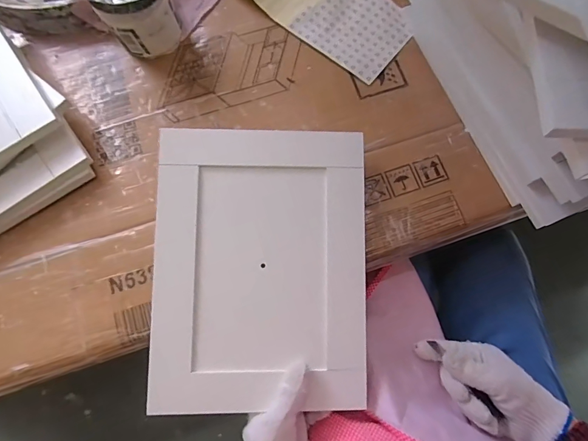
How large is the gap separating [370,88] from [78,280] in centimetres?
39.5

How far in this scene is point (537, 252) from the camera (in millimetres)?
1400

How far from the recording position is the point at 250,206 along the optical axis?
399mm

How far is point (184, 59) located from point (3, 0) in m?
0.22

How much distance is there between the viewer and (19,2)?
1.546 ft

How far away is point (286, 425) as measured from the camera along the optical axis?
1.150 feet

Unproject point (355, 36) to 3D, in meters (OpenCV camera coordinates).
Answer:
(0.080, -0.235, 0.469)

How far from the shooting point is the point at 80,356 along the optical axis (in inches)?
15.49

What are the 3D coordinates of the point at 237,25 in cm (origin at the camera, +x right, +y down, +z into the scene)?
(-7.0, -24.9, 48.0)

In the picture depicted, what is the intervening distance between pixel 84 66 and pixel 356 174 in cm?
36.5

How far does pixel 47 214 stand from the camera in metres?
0.44

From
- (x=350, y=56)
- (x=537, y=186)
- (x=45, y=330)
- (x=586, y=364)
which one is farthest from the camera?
(x=586, y=364)

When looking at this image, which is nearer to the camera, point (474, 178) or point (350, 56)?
point (474, 178)

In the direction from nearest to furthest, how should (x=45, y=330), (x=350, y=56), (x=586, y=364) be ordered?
(x=45, y=330) → (x=350, y=56) → (x=586, y=364)

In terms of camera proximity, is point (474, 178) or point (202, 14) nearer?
point (474, 178)

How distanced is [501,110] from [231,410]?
1.346 ft

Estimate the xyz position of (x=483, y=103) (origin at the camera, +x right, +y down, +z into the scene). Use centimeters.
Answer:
(20.6, -12.7, 38.6)

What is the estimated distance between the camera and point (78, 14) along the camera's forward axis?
18.79 inches

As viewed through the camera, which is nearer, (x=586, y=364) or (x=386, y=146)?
(x=386, y=146)

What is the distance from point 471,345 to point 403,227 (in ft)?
0.52

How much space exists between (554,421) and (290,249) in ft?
1.02

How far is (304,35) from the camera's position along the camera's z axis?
470 mm

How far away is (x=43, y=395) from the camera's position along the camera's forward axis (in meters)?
1.12
